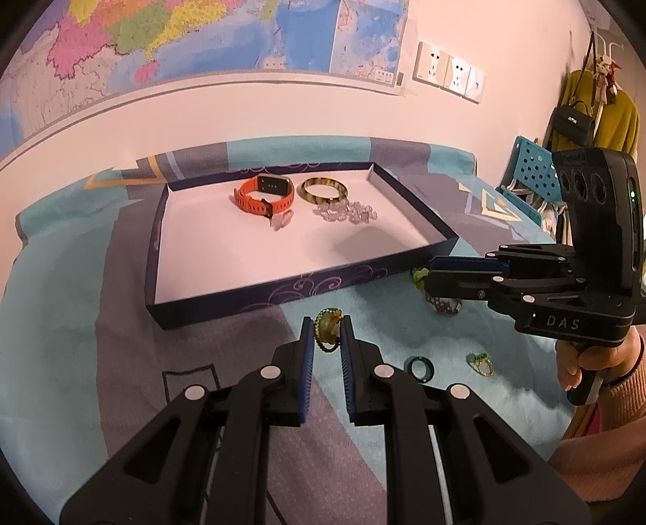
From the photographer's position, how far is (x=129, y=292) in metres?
0.171

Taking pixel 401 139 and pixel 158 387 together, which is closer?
pixel 158 387

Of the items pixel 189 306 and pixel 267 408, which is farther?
pixel 189 306

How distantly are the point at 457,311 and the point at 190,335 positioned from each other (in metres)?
0.231

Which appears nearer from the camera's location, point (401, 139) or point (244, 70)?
point (244, 70)

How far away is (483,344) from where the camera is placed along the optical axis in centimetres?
18.5

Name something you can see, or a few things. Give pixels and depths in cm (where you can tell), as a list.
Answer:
- clear bead bracelet (347, 212)
- dark blue tray (259, 297): 17.5 cm
- tortoiseshell bangle (325, 190)
- dark ring (420, 368)
- pale stone (329, 328): 11.9 cm
- orange watch (265, 196)

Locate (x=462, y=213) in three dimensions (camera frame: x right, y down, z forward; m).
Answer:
(0.221, -0.077, 0.352)

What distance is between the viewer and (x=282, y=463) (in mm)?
110

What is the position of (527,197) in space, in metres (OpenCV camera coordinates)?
(0.758, -0.238, 0.674)

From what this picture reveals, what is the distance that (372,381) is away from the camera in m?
0.076

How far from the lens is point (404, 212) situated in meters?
0.318

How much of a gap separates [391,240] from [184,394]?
0.252 m

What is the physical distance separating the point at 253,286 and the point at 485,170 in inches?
32.78

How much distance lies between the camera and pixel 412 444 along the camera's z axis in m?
0.047

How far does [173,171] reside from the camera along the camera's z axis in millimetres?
300

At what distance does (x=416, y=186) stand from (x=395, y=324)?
27.9 cm

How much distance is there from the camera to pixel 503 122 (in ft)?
1.763
